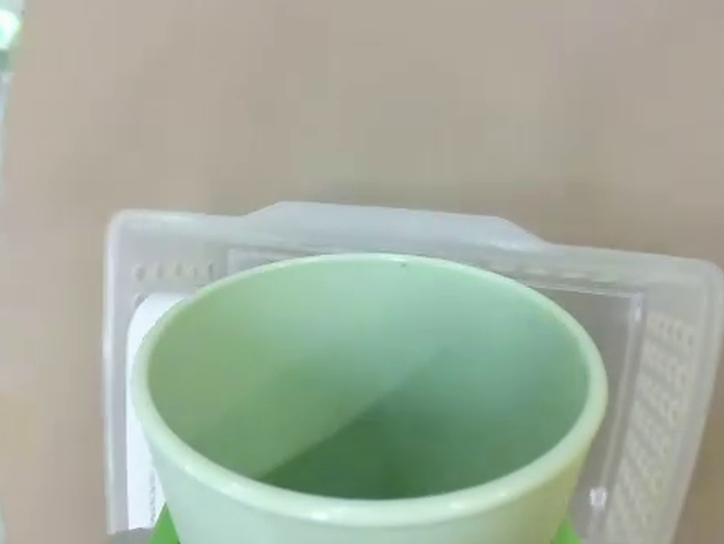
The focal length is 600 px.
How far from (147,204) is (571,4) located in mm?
227

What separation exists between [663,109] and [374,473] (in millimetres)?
189

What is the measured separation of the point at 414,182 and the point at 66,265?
0.667ft

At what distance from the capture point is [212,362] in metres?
0.12

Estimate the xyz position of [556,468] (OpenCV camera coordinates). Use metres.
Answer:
(0.026, 0.026, 0.074)

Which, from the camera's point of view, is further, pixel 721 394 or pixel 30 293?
pixel 30 293

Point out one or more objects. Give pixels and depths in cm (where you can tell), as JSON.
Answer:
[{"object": "cup", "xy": [369, 435], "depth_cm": 13.9}, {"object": "basket", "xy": [658, 367]}]

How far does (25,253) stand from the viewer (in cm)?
32.5

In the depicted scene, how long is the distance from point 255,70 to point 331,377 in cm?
19.2

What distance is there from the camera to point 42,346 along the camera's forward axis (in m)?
0.32

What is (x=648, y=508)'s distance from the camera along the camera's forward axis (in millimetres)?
171

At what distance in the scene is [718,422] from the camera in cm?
21.9

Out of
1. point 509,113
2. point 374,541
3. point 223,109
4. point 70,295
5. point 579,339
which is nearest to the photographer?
point 374,541

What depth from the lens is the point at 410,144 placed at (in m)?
0.26

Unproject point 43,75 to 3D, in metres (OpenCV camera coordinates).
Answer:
(-0.193, -0.123, 0.318)

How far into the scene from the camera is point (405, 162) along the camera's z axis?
0.26 meters

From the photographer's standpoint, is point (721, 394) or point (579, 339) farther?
point (721, 394)

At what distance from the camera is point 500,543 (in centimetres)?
7.4
